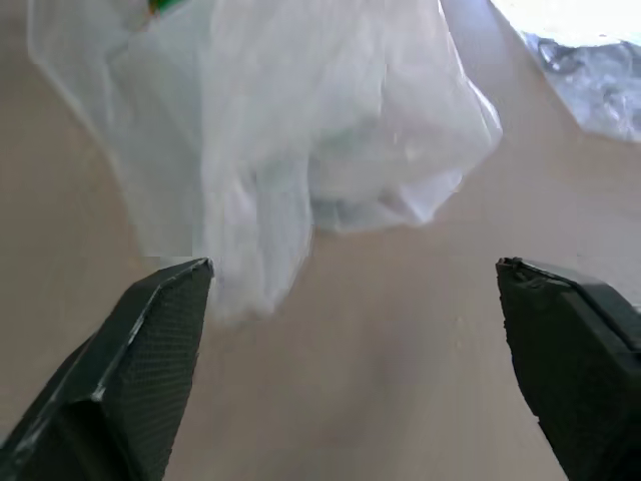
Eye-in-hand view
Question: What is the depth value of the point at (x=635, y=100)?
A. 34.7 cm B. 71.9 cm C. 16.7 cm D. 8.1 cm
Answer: A

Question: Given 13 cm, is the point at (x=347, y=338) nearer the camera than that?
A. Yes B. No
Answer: B

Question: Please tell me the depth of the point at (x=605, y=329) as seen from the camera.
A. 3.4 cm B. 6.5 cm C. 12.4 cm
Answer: B

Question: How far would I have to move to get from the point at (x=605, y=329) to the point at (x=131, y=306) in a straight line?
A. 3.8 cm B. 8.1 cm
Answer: B

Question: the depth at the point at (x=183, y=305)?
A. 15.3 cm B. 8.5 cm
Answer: B

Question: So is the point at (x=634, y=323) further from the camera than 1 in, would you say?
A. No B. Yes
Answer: B

